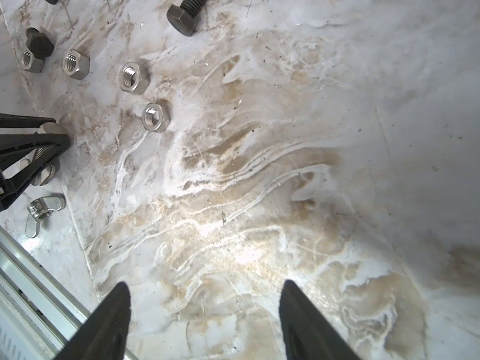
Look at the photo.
Hey, is the wing nut near x=44, y=209 within 110 mm of your fingertips right now? (Y/N) N
